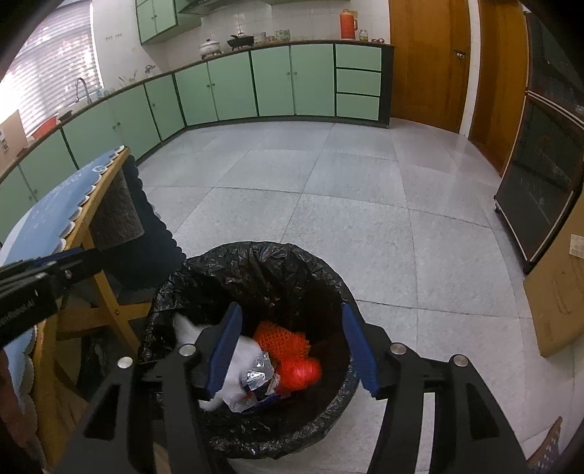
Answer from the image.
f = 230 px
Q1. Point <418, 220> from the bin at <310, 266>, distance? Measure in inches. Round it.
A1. Somewhere around 29 in.

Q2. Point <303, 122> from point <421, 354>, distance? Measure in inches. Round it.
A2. Somewhere around 77 in.

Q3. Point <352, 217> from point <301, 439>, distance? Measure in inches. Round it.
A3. Somewhere around 32 in.

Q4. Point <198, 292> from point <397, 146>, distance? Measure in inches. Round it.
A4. Somewhere around 64 in.

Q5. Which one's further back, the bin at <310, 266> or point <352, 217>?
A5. It's point <352, 217>.

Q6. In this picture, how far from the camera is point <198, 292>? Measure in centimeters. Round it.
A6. Depth: 37 cm.

